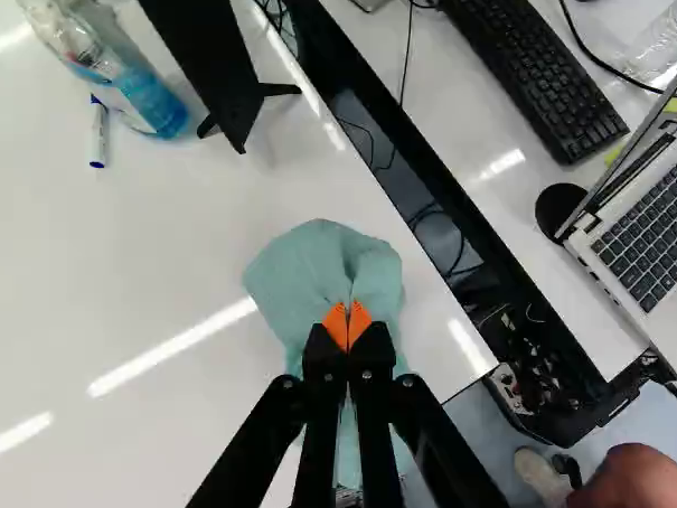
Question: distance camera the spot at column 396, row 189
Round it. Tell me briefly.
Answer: That's 116 centimeters.

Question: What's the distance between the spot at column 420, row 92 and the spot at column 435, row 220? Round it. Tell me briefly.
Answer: Around 78 centimeters, point to point.

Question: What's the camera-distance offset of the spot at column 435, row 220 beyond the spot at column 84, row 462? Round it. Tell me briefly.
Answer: By about 81 centimeters.

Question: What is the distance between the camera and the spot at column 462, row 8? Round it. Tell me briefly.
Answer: Close to 38 centimeters.

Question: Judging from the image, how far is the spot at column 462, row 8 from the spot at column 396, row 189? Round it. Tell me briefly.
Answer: Roughly 79 centimeters in a straight line.

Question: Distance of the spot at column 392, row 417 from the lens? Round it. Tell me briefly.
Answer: 12 centimeters.

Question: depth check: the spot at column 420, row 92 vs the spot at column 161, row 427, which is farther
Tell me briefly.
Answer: I think the spot at column 420, row 92.

